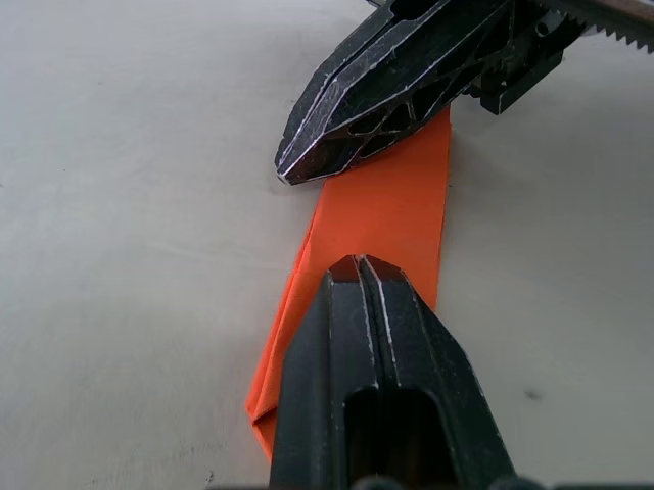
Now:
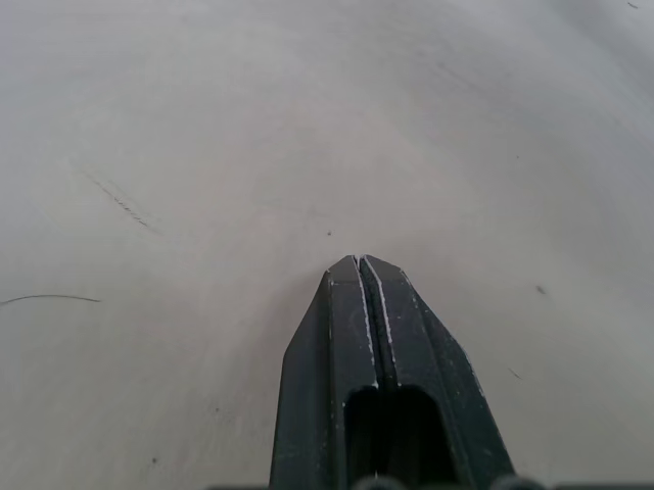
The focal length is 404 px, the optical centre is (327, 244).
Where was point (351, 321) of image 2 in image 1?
on the gripper
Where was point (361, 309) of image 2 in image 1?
on the gripper
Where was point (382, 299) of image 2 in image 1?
on the gripper
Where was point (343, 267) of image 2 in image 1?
on the gripper
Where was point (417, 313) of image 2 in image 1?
on the gripper
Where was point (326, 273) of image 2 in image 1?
on the gripper
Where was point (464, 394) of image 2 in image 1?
on the gripper
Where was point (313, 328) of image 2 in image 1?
on the gripper
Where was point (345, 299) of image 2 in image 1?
on the gripper
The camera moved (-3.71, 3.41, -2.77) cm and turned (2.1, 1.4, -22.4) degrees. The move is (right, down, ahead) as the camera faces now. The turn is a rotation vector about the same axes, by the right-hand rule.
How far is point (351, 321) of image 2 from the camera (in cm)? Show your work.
Match in image 1: it moves with the camera, so can't triangulate
Depth ≈ 6.7 cm
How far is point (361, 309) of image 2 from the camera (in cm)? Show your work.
Match in image 1: it moves with the camera, so can't triangulate
Depth ≈ 7.0 cm
